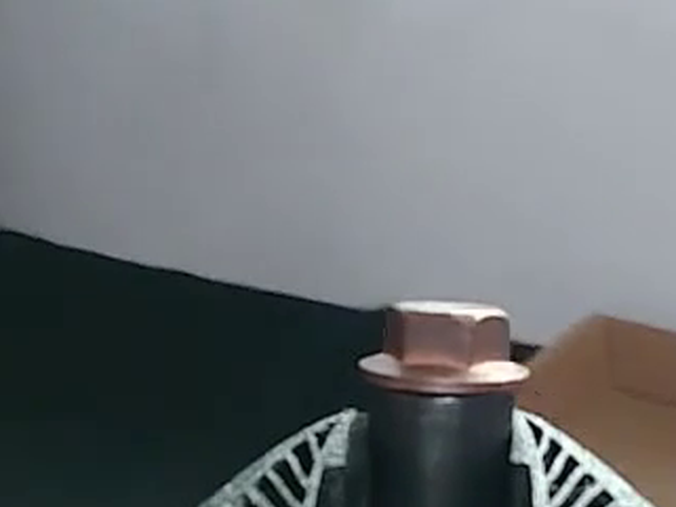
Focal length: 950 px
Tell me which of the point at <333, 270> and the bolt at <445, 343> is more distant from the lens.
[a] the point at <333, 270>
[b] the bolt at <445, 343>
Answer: [a]
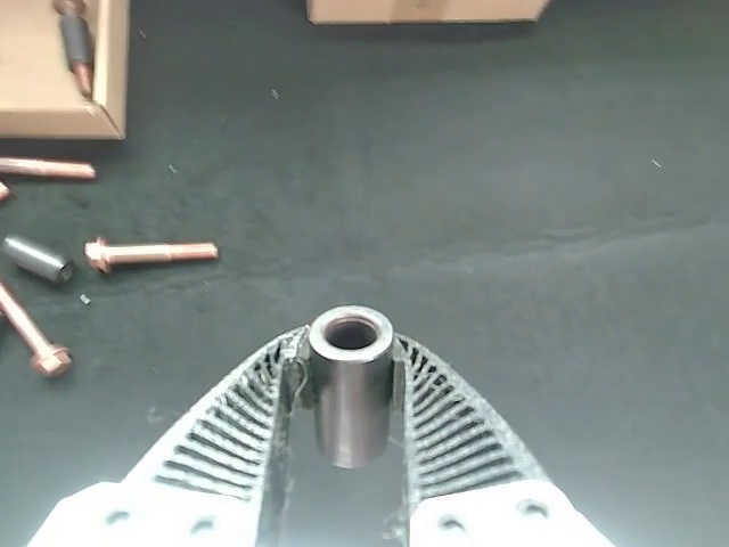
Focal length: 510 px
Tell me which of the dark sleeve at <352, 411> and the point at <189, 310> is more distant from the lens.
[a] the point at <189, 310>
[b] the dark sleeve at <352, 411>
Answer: [a]
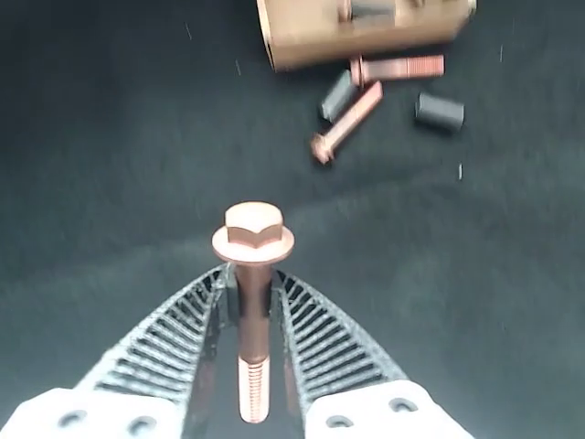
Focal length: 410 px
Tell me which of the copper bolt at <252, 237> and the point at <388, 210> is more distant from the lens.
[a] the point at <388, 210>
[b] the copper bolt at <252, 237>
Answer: [a]
